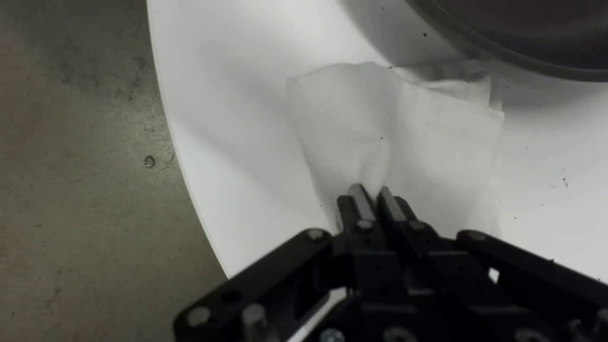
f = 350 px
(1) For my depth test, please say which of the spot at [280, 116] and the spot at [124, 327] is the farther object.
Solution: spot at [124, 327]
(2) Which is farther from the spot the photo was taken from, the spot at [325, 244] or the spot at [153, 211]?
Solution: spot at [153, 211]
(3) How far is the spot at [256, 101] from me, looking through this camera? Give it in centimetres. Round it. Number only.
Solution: 24
